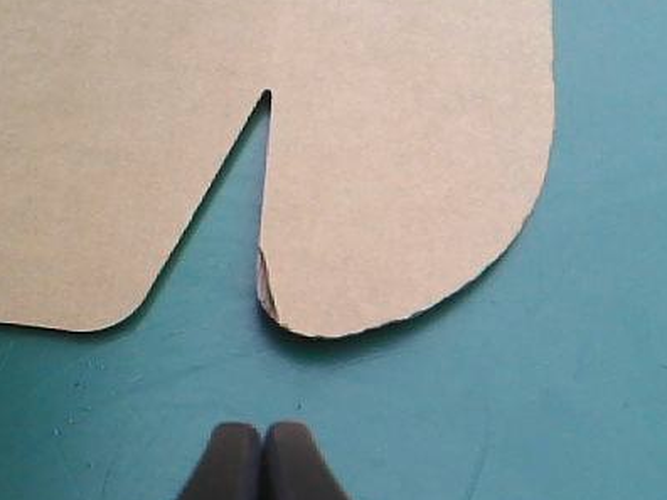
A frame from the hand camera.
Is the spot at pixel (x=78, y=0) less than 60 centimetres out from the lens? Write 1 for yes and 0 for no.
1

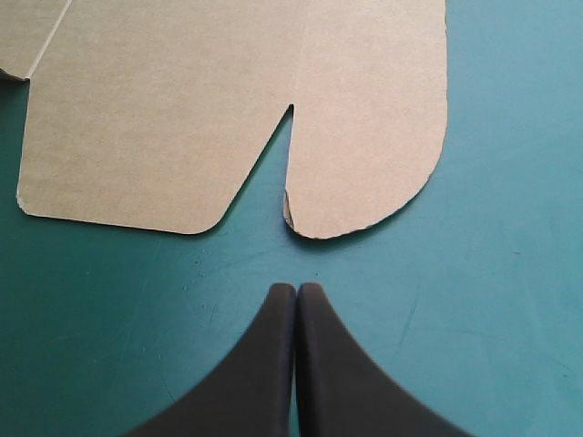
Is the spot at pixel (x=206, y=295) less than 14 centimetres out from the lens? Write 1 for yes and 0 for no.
0

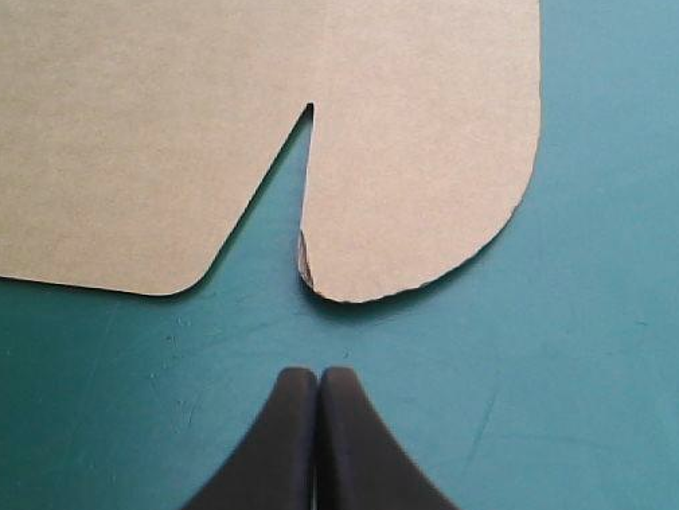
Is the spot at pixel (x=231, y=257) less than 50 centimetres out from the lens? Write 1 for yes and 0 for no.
1

